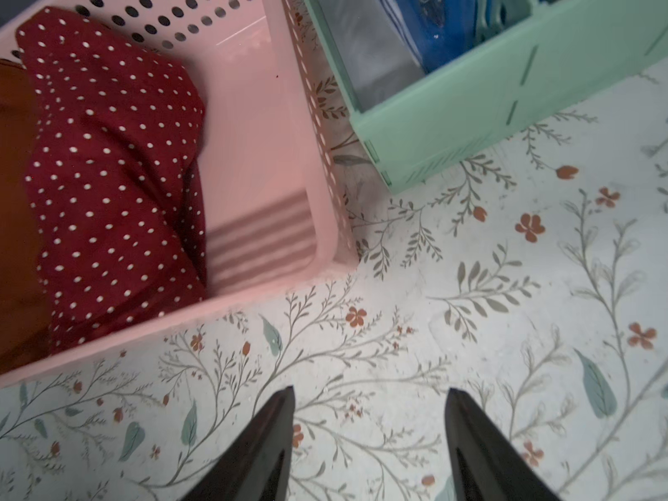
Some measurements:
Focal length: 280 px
Q: The polka-dot skirt @ (114,188) would end up on which side, left or right, if the picture were turned through 360°?
A: left
Q: If you push the polka-dot skirt @ (114,188) sideways from its left side, as seen from the camera, does it move toward the gripper or away from the gripper?
A: toward the gripper
